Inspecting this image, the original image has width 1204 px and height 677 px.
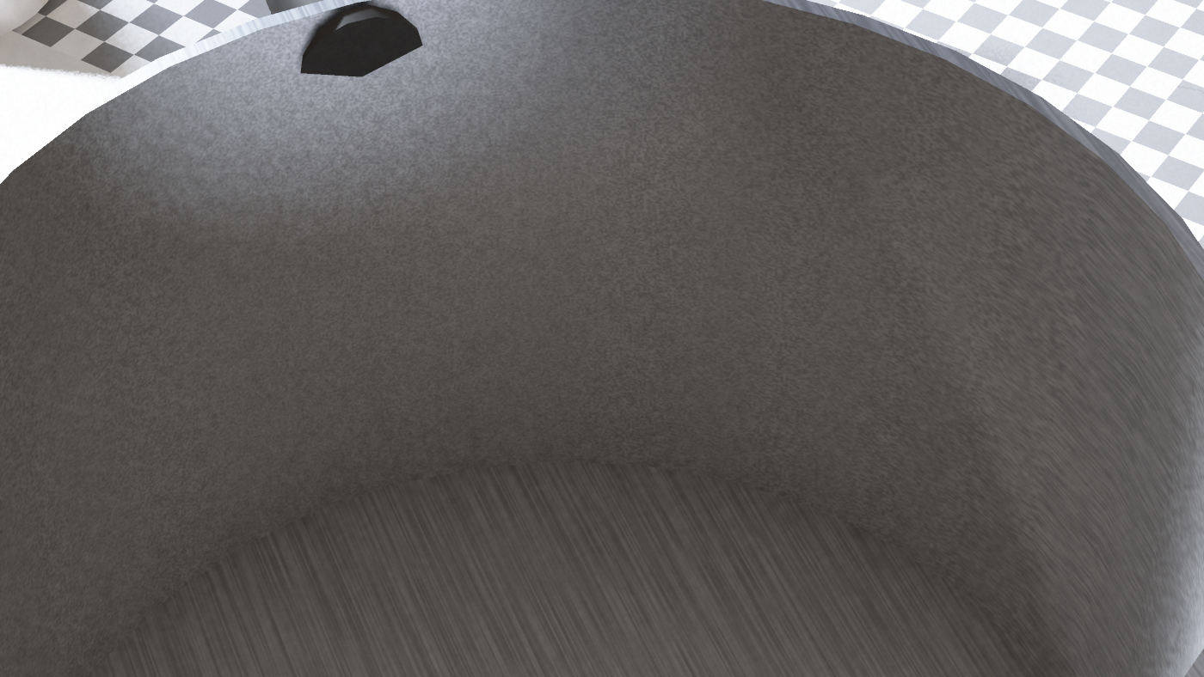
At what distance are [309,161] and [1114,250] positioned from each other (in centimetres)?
13.7

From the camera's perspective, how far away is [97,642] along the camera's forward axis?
509 millimetres

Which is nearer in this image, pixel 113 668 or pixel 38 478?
pixel 38 478

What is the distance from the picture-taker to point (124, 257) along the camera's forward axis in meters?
0.473

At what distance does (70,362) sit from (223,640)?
0.231 ft

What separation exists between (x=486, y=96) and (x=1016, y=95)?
0.305 feet

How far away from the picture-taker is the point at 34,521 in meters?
0.476

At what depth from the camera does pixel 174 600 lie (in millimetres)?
524

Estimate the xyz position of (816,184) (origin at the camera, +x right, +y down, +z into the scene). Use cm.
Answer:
(3.7, -2.7, 49.3)

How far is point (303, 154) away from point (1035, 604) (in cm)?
15.1

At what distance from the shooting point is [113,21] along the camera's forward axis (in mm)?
661

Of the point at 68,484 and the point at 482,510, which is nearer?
the point at 68,484

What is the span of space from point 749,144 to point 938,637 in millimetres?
97

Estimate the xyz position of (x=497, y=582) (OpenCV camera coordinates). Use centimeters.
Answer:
(-1.9, 4.5, 52.8)

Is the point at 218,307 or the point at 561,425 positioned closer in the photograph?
the point at 218,307

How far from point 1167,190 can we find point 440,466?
0.177 m

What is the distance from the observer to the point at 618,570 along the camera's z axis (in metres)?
0.530

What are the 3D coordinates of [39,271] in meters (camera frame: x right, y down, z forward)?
(-0.089, -0.011, 0.456)

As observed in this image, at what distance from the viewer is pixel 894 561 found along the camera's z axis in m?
0.532

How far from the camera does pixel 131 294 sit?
478mm

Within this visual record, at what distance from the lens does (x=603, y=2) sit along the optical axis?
1.574 ft
